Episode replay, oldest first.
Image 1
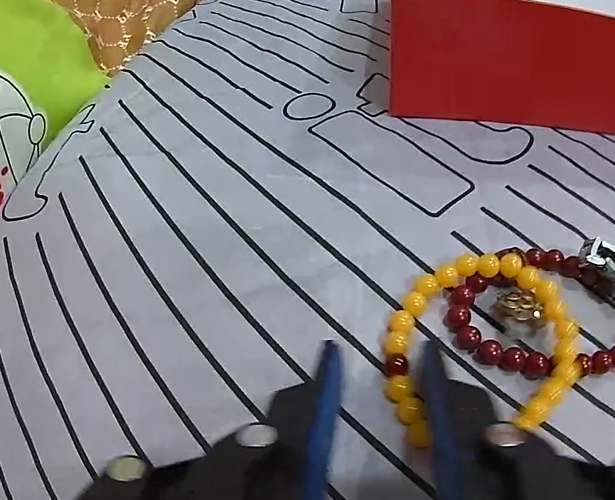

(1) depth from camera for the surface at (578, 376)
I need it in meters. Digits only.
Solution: 0.110
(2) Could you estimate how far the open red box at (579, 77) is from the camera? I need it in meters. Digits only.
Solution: 0.159
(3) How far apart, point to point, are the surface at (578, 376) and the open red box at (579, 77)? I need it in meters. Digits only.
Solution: 0.135
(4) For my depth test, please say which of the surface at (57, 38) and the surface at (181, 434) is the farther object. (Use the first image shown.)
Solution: surface at (57, 38)
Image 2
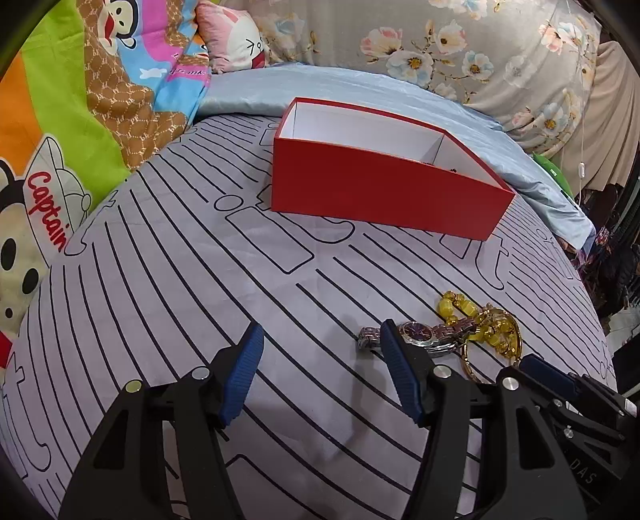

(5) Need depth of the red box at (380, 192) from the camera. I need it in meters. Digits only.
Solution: 0.185
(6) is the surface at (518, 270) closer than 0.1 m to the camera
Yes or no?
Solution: No.
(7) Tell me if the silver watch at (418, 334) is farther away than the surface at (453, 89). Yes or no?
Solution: No.
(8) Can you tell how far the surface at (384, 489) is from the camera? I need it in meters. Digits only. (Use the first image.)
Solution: 0.103
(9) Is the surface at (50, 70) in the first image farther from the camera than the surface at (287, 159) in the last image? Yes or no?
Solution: Yes.
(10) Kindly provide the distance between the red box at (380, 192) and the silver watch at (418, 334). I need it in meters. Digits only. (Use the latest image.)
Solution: 0.111
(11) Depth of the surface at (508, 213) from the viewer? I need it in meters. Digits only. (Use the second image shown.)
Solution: 0.288
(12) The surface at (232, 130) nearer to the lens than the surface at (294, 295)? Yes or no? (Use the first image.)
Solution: No.
